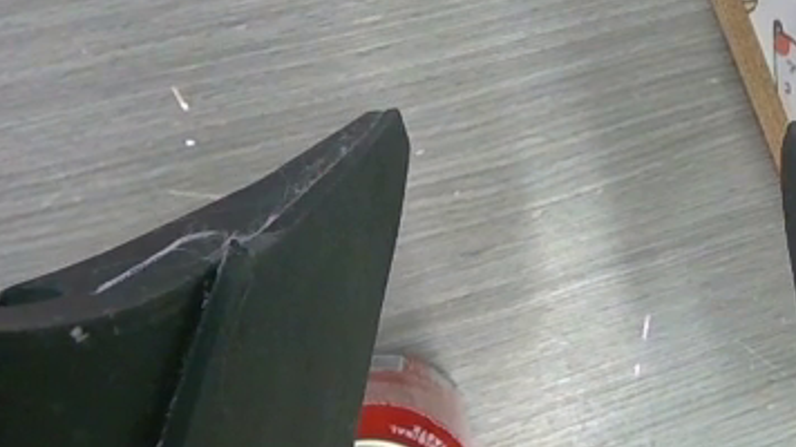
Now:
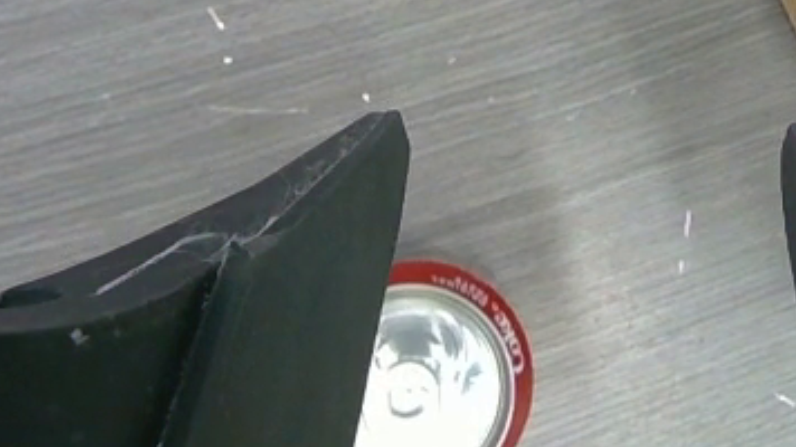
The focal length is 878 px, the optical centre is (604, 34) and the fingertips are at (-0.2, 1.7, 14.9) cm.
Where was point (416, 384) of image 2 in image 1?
out of view
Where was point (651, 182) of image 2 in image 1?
[613, 283]
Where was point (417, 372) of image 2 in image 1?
out of view
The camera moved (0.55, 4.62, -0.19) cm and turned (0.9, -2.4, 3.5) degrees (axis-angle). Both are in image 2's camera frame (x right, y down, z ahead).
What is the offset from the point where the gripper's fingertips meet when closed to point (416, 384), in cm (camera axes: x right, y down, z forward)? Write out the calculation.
In image 1: out of view, so can't triangulate
Depth by eye ≈ 22.1 cm
Right of the camera = (x − centre x) × depth / focal length = (416 − 604) × 22.1 / 878 = -4.7 cm
Down from the camera = (y − centre y) × depth / focal length = (384 − 34) × 22.1 / 878 = 8.8 cm
Offset = (right, down, depth) − fingertips = (-4.7, 8.8, 22.1) − (-0.2, 1.7, 14.9) = (-4.5, 7.1, 7.2) cm
If I closed now, would that point be between the fingertips? no
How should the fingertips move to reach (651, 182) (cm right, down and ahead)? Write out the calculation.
In image 1: (613, 283)
Lens distortion: small
Corrected for the turn = (613, 283) rotated by (-0.9, 2.4, -3.5) degrees = (666, 296)
Disparity in y = 296 − 182 = 114 px
Pixels from centre = 296 − 34 = 262 px
Depth = (focal length × move down − pixels from centre × move ahead) / disparity = (878 × 4.62 − 262 × (-0.19)) / 114 = (4056.36 − (-49.78)) / 114 = 4106.14 / 114 = 36.0 cm
Right of the camera = (x − centre x) × depth / focal length = (651 − 604) × 36.0 / 878 = 1.9 cm
Down from the camera = (y − centre y) × depth / focal length = (182 − 34) × 36.0 / 878 = 6.1 cm
Offset = (right, down, depth) − fingertips = (1.9, 6.1, 36.0) − (-0.2, 1.7, 14.9) = (2.1, 4.4, 21.1) cm
If I closed now, would that point be between the fingertips? no
